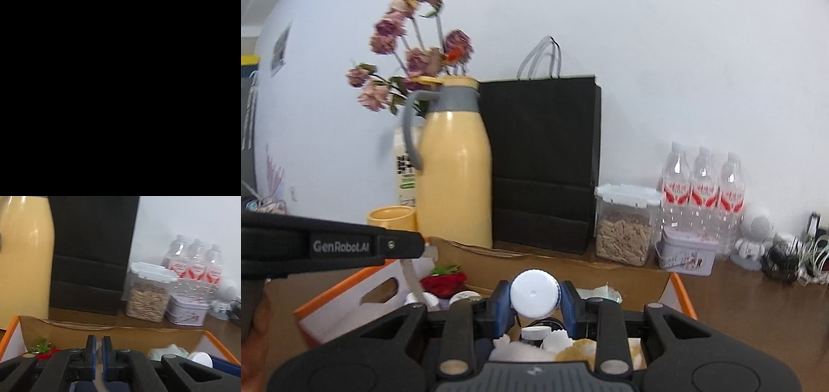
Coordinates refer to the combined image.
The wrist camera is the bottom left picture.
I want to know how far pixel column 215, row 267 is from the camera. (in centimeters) Somewhere near 61.1 centimeters.
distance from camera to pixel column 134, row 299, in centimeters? 51.7 centimeters or so.
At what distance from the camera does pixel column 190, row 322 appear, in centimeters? The depth is 55.2 centimeters.
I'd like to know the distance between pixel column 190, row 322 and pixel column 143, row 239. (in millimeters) Approximately 269 millimeters.
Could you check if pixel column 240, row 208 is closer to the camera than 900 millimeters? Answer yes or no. Yes.
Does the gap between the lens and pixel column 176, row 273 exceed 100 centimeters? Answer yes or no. No.
